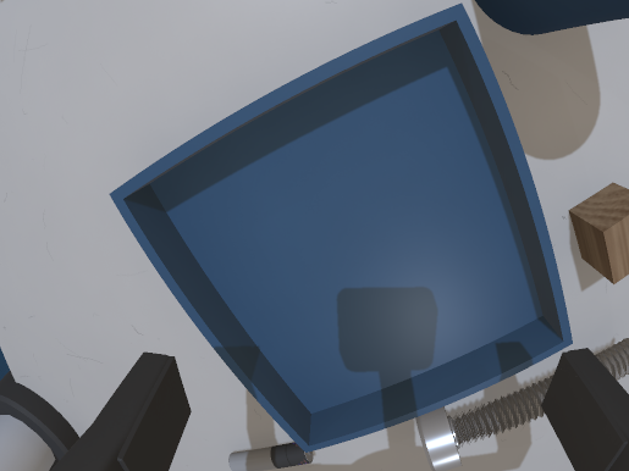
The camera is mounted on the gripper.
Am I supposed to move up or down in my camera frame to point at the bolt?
To face the bolt head-on, the arm should shift in its camera frame down.
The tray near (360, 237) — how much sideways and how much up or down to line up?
The horizontal and vertical correction to target the tray is 1 millimetre left and 20 millimetres up.
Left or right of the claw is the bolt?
The bolt is positioned to the gripper's right.
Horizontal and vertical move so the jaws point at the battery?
In its own frame, the gripper should go toward the battery by 51 millimetres left and 114 millimetres down.
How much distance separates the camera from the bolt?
The bolt appears at a camera distance of 165 millimetres.
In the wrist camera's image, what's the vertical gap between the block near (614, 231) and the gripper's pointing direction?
In the gripper's frame, the block near (614, 231) sits relative to its pointing line, up or down, at 30 millimetres up.
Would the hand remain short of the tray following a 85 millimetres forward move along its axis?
no
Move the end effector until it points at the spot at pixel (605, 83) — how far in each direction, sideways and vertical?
In the wrist camera view, aligning the jaws with the spot at pixel (605, 83) takes a move of 107 millimetres right and 88 millimetres up.
